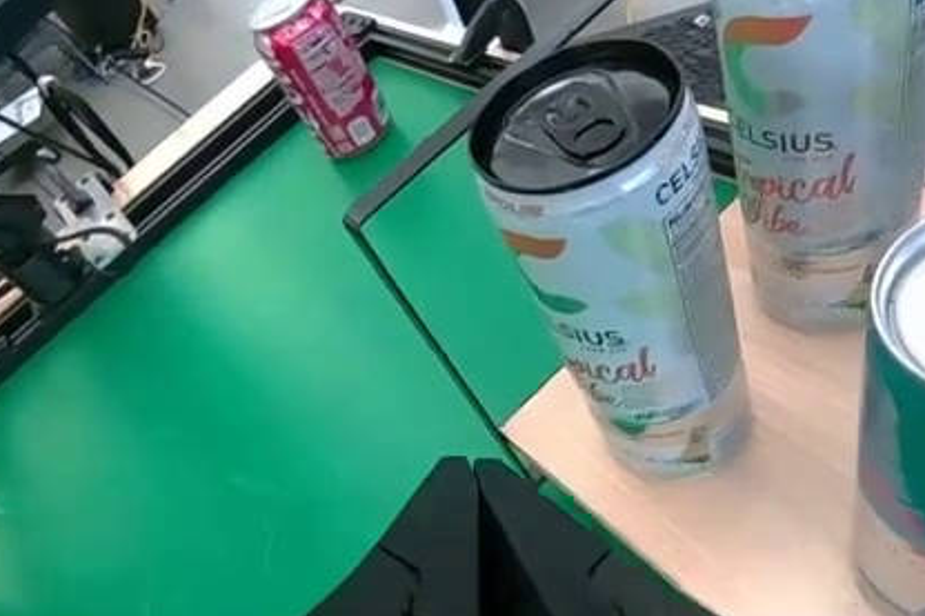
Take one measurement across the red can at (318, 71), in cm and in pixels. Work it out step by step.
Real span ≈ 6.3 cm
Edges: (284, 90), (357, 51)
Span in pixels = √((357 − 284)² + (90 − 51)²) = 83 px
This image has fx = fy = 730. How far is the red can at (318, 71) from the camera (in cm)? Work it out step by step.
Depth = focal length × real span ÷ span in pixels = 730 × 6.3 ÷ 83 = 55.4 cm
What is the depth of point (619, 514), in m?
0.289
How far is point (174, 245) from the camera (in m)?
0.681
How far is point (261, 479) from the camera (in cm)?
45.2
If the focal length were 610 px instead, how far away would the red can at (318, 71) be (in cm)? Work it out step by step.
Depth = focal length × real span ÷ span in pixels = 610 × 6.3 ÷ 83 = 46.3 cm
